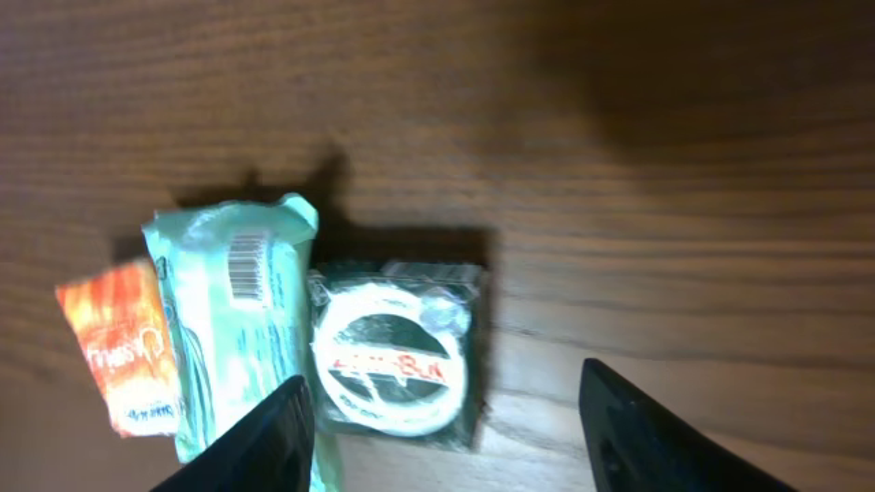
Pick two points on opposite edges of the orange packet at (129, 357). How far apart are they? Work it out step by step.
Physical size ≈ 7.2 cm
Endpoints: (102, 275), (155, 433)
Size in the image = √((155 − 102)² + (433 − 275)²) = 167 px
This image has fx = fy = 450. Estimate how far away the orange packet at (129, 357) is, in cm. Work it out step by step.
Distance from the camera = focal length × physical size ÷ size in the image = 450 × 7.2 ÷ 167 = 19.4 cm
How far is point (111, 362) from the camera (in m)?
0.19
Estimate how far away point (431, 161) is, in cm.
15.9
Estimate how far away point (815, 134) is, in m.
0.13
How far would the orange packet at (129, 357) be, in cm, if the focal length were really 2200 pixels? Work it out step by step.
Distance from the camera = focal length × physical size ÷ size in the image = 2200 × 7.2 ÷ 167 = 94.9 cm
